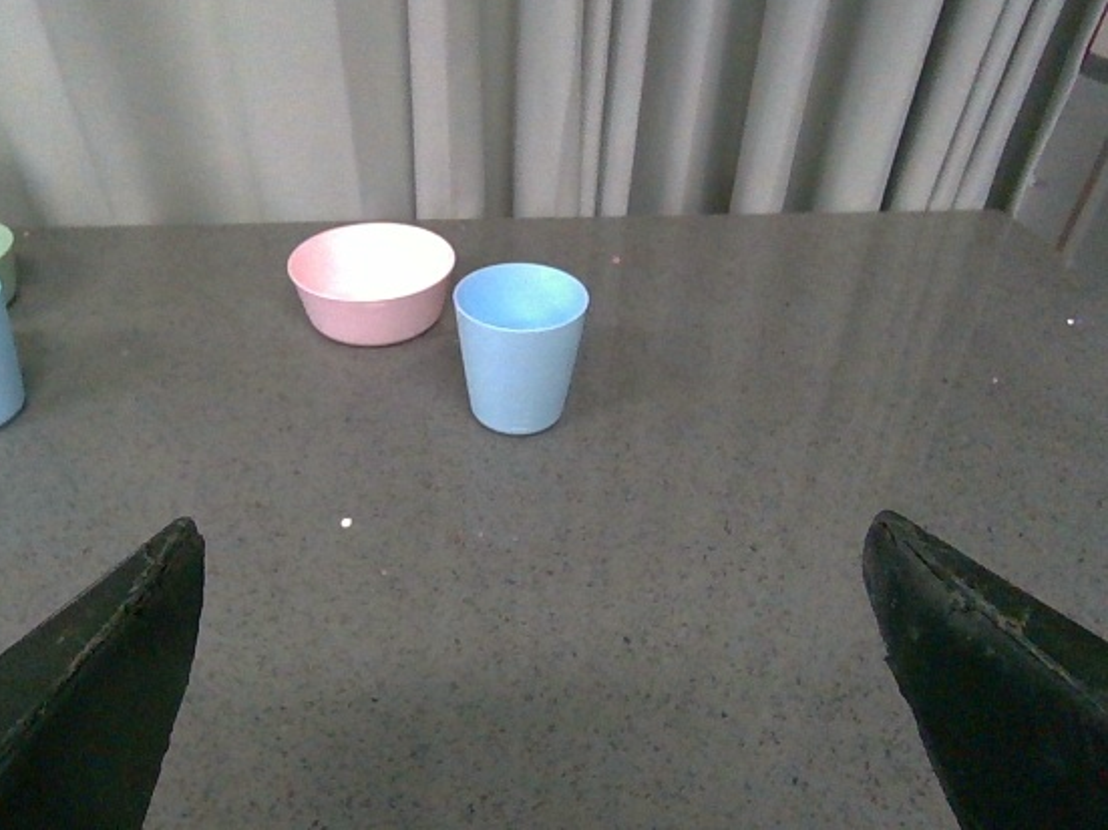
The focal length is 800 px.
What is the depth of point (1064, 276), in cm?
63.6
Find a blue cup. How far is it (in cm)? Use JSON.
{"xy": [521, 348], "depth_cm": 43.2}
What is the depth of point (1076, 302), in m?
0.600
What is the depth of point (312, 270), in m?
0.601
